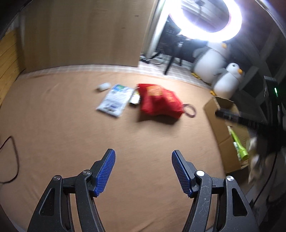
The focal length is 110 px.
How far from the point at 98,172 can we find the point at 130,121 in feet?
0.622

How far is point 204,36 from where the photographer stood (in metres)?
0.281

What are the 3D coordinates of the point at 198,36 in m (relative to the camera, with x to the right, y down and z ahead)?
(0.215, -0.331, 0.295)

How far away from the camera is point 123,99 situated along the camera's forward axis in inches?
11.05

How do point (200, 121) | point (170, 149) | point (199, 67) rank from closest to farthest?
point (170, 149), point (200, 121), point (199, 67)

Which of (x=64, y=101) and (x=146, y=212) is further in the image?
(x=64, y=101)

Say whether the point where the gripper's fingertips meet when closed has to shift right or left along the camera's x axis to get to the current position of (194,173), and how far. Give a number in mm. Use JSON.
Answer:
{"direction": "right", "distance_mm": 40}

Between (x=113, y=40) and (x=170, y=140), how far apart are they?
0.377 meters

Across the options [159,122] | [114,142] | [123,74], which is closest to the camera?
[114,142]

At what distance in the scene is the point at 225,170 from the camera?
0.789ft

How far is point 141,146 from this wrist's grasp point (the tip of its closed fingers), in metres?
0.104

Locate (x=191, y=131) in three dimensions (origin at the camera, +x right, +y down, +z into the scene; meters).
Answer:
(0.134, 0.028, 0.289)

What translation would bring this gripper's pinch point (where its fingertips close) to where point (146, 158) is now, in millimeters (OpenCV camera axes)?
(7, 42, 90)

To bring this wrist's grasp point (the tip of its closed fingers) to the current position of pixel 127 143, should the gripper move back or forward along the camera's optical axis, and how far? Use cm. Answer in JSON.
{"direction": "forward", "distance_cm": 9.8}

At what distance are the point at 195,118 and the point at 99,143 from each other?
0.943ft

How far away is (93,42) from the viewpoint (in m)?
0.286

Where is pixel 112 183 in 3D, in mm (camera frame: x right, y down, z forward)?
(-58, 116, 177)

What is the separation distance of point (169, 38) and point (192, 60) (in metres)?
0.216

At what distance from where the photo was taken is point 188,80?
45.5 cm

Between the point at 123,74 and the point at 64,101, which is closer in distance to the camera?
the point at 64,101

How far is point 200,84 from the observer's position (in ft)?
1.527

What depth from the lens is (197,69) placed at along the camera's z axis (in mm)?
469

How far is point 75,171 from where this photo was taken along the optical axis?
16.8 centimetres

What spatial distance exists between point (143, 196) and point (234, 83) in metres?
0.540

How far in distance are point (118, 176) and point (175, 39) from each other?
514 mm

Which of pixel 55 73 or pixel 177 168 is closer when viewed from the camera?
pixel 177 168

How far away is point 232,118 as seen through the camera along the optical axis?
0.148m
